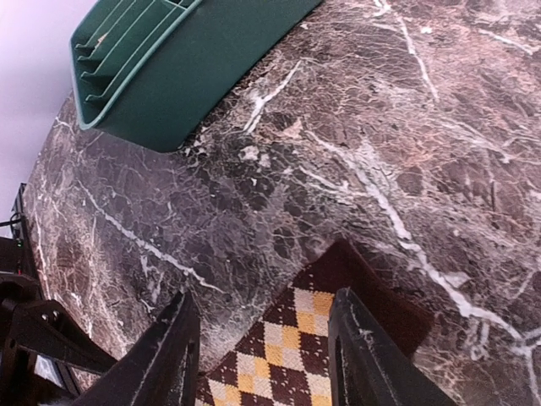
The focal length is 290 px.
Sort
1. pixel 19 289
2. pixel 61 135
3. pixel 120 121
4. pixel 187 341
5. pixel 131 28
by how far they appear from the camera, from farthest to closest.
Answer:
pixel 61 135 → pixel 131 28 → pixel 120 121 → pixel 19 289 → pixel 187 341

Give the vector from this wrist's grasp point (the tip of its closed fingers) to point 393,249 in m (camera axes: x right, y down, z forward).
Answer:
(0.070, -0.005, 0.064)

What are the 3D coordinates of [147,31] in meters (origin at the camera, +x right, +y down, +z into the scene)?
(-0.113, -0.170, 0.237)

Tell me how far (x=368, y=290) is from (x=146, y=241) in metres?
0.185

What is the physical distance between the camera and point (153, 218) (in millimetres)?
240

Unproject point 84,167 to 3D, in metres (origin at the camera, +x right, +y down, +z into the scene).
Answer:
(-0.238, -0.049, 0.337)

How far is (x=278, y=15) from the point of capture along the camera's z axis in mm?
192

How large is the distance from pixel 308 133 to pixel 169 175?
12.6 cm

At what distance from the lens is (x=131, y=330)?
22.5 cm

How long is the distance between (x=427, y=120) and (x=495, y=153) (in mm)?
46

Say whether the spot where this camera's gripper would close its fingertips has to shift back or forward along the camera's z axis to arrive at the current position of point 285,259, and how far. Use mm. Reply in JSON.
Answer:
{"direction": "forward", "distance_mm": 93}

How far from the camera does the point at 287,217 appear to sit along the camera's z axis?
0.588 ft

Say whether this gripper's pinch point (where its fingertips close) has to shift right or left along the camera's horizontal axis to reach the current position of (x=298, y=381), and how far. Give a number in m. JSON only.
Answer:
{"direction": "right", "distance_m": 0.019}

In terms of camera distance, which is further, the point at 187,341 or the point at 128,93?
the point at 128,93

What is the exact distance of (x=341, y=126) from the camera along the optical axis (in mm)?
176

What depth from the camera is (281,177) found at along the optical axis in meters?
0.188

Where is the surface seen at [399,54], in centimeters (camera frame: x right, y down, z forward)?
(9.4, -10.3, 16.6)

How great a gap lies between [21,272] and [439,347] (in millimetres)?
572

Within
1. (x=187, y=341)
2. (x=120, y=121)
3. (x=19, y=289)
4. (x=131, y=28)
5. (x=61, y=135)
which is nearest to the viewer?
(x=187, y=341)

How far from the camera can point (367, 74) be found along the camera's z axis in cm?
17.5

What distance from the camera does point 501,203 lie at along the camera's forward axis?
119 mm

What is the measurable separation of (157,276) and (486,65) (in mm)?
289

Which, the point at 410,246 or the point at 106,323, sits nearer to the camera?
the point at 410,246

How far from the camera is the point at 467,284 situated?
120mm

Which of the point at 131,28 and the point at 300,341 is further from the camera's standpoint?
the point at 131,28

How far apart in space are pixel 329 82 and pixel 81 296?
330 mm

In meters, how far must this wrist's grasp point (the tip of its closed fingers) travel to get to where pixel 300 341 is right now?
0.080
